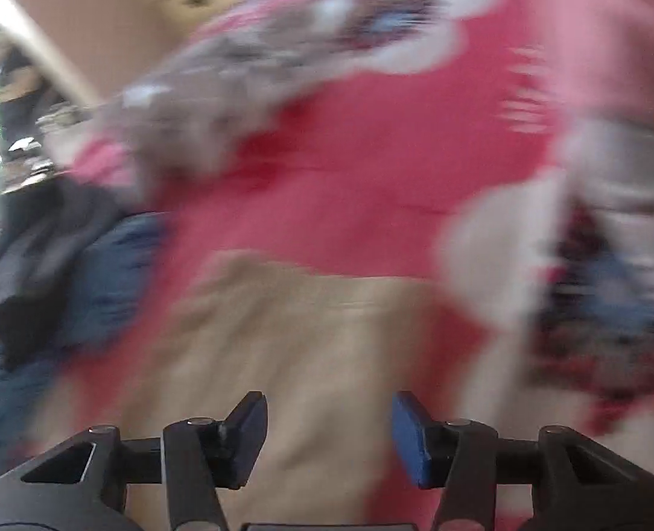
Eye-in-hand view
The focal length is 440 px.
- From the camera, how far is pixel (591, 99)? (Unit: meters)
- About 0.100m from the camera.
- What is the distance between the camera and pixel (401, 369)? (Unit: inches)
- Its depth is about 7.4in.
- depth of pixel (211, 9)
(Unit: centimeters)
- Roughly 115.1cm.
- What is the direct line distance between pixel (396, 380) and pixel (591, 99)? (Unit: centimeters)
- They're about 13.3cm apart.
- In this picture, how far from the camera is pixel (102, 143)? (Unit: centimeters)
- I'd estimate 64.3cm.
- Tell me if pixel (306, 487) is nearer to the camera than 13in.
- yep
